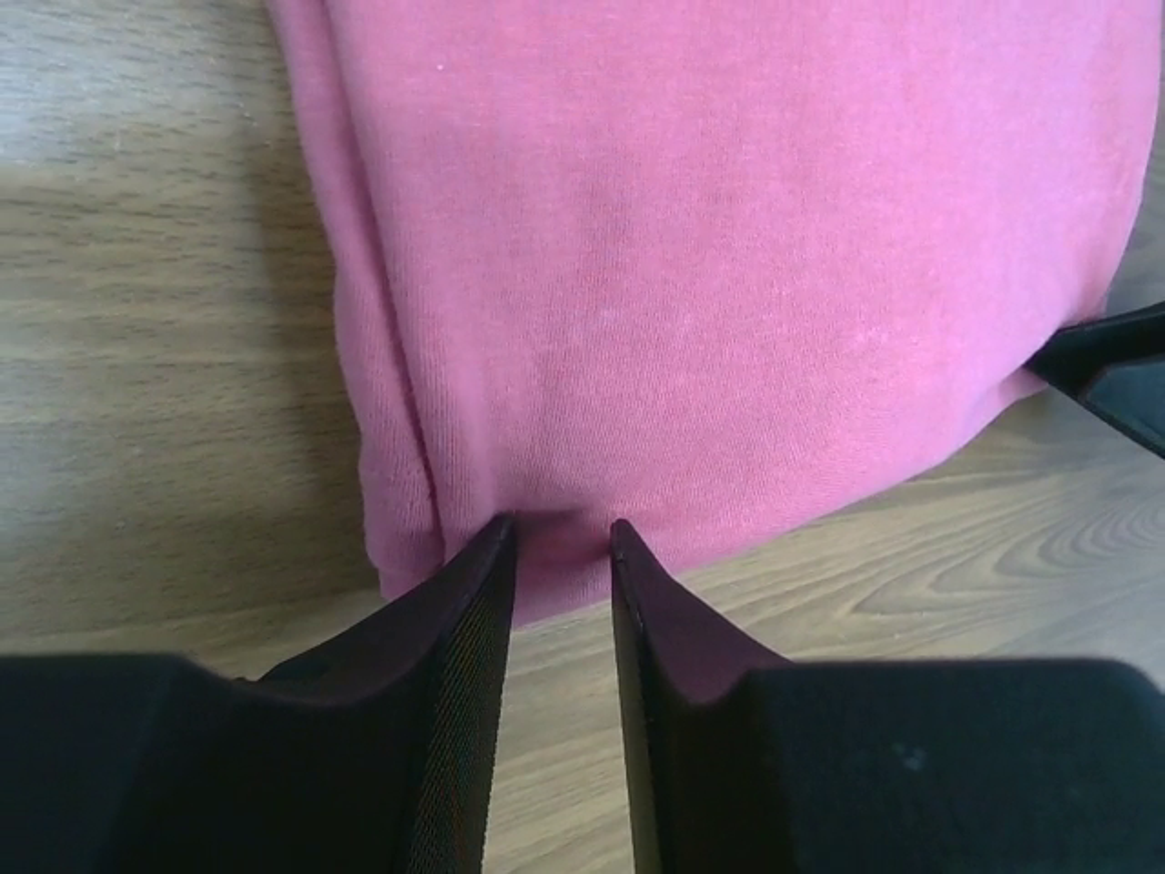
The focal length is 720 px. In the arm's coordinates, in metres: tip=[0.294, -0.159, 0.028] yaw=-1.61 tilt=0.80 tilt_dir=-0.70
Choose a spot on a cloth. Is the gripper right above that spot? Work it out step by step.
Cloth: pixel (694, 268)
Spot straight below the gripper: (549, 530)
Offset right in the image ~ 0.036 m
Offset up in the image ~ 0.053 m
Image right, in the arm's axes = (cos(yaw), sin(yaw)) = (cos(-1.61), sin(-1.61)) = (-0.039, -0.999)
Image up, in the arm's axes = (-sin(yaw), cos(yaw)) = (0.999, -0.039)
Move = offset right * image right + offset up * image up = 0.036 * (-0.039, -0.999) + 0.053 * (0.999, -0.039) = (0.052, -0.038) m
Target = tip + move = (0.294, -0.159) + (0.052, -0.038) = (0.346, -0.197) m
Length of the move = sqrt(0.052**2 + (-0.038)**2) = 0.064 m
Lined up (within 0.02 m)? 0.064 >= 0.02, so no
